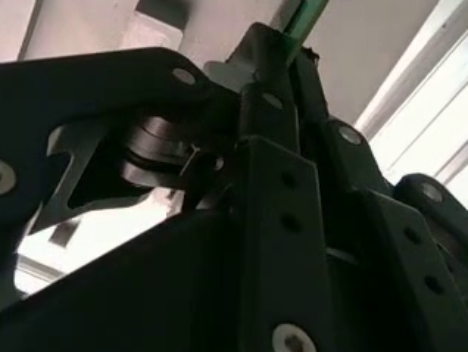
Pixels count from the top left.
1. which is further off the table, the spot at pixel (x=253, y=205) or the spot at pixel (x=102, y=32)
spot at pixel (x=253, y=205)
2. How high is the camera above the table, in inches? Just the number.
7.3
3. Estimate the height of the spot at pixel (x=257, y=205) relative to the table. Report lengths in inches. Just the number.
4.8
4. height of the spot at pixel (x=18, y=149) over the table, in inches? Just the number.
4.7
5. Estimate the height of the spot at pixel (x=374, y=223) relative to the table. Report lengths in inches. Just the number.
4.5
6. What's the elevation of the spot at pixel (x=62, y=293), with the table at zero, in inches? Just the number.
5.5
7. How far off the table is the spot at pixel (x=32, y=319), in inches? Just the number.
5.7
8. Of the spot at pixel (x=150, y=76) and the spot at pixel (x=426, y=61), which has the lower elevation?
spot at pixel (x=426, y=61)
